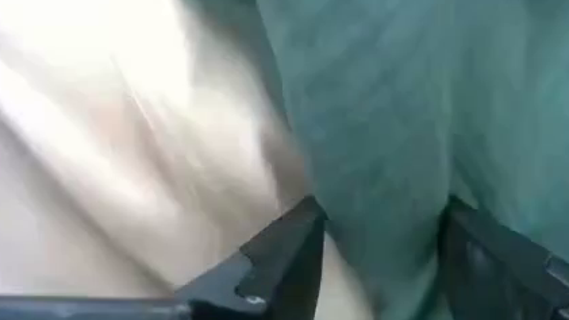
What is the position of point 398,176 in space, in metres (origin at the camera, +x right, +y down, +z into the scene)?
(0.024, 0.003, 0.092)

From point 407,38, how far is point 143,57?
6.1cm

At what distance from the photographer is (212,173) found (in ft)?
0.336

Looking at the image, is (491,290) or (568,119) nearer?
(491,290)

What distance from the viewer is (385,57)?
0.088 metres

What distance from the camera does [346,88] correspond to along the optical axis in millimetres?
89

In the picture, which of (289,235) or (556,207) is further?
(556,207)

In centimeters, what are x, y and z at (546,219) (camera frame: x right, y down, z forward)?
(6.8, 1.6, 10.7)

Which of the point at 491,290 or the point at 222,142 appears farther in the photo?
the point at 222,142

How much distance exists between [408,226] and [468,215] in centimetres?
1.3

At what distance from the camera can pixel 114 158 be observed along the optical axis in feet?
0.347

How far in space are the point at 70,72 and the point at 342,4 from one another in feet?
0.213

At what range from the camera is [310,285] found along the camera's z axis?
0.085 meters

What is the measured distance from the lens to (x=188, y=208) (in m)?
0.105

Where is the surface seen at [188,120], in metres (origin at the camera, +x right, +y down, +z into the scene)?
(-0.021, -0.009, 0.102)

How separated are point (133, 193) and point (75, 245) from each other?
0.071 feet

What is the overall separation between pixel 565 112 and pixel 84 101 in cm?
12.2

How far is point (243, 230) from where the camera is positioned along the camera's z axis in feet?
0.342

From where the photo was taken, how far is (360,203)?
0.093 meters

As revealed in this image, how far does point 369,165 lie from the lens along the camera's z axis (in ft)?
0.301

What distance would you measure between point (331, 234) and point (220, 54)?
5.0 cm
